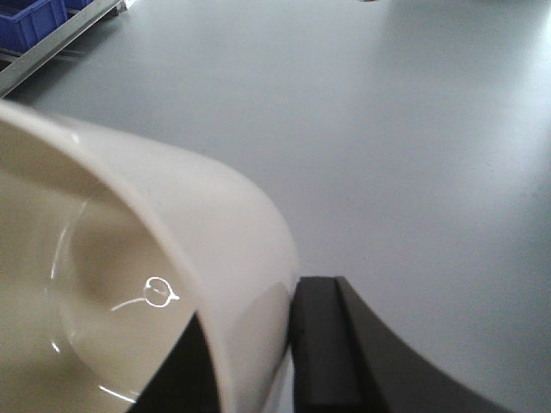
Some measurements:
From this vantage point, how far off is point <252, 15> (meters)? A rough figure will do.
2.4 metres or so.
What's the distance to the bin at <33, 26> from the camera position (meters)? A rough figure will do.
It's roughly 1.8 metres from the lens.
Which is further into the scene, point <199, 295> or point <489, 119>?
Point <489, 119>, by depth.
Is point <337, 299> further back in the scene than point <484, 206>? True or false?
False
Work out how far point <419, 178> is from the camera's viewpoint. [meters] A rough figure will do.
The depth is 1.5 metres.
